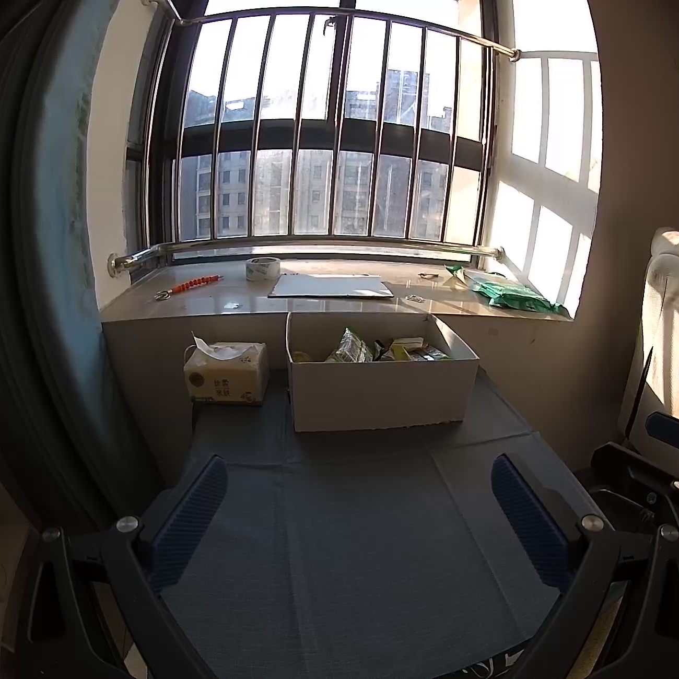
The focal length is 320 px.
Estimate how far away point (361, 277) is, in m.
0.85
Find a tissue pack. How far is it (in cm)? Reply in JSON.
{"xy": [226, 378], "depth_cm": 49.0}
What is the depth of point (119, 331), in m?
0.53
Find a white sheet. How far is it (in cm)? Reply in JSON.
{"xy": [330, 286], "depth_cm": 75.5}
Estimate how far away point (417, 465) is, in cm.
43.0
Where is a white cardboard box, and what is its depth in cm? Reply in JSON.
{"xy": [380, 394], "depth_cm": 46.6}
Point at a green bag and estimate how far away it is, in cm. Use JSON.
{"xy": [512, 292], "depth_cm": 76.4}
